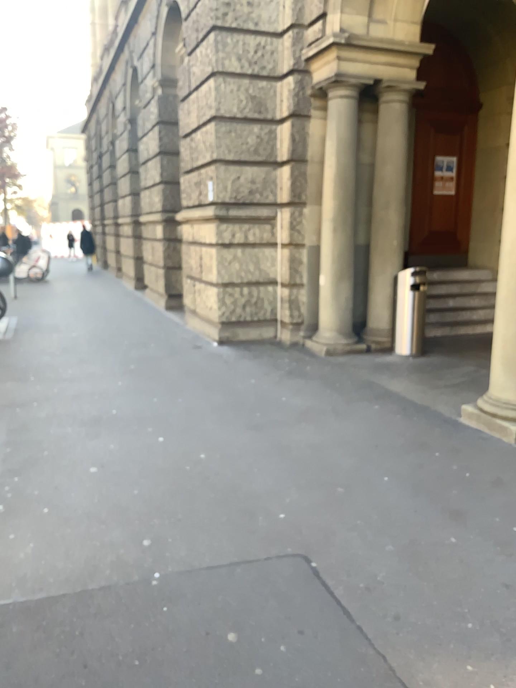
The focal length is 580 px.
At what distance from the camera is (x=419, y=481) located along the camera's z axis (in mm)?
3508

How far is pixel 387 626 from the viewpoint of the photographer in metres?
2.28

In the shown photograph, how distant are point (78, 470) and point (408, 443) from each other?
2238 millimetres

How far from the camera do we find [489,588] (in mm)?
2506

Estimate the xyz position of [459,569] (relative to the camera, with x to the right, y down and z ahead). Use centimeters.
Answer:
(92, 106, 264)

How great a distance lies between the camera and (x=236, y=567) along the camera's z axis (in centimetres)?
264

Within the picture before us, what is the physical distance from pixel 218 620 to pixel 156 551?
1.94 ft

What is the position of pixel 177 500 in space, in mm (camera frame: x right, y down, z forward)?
(-448, 920, 3258)

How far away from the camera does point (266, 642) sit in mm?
2166

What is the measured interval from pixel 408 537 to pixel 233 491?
102 centimetres

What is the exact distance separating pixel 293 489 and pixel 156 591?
46.1 inches

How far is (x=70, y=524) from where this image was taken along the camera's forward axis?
2.97m

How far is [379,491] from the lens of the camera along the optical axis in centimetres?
338

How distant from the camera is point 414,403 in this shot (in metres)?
4.91

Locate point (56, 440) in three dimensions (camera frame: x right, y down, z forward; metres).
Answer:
(-1.41, 0.74, 4.08)

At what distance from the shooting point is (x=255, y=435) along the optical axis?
14.0 feet

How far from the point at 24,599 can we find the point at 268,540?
1.13m
